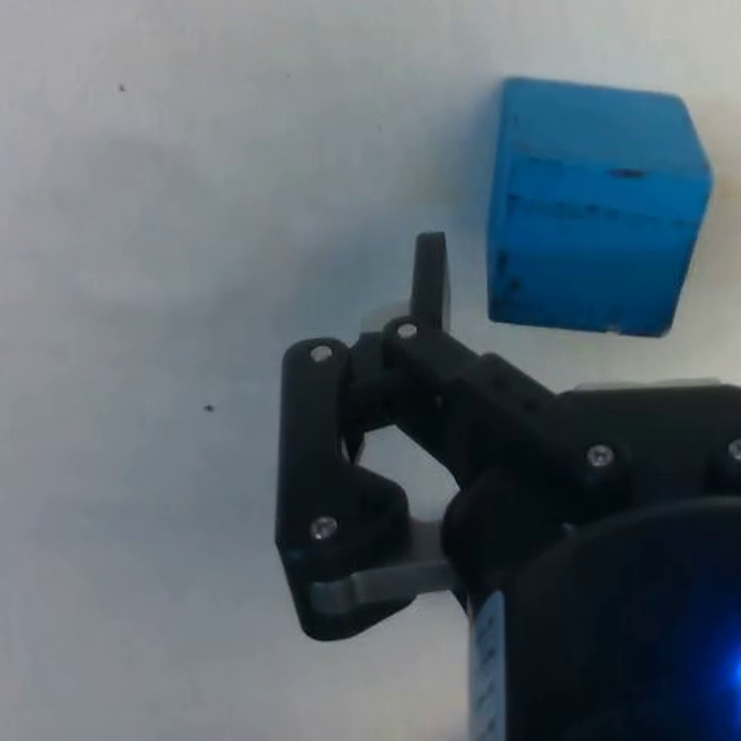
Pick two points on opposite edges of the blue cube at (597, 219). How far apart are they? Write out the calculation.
True size ≈ 6.7 cm
Edge pixels: (586, 329), (612, 89)
Apparent size = √((612 − 586)² + (329 − 89)²) = 241 px
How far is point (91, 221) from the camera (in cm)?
29.0
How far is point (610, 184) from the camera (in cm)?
22.8
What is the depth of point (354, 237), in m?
0.294
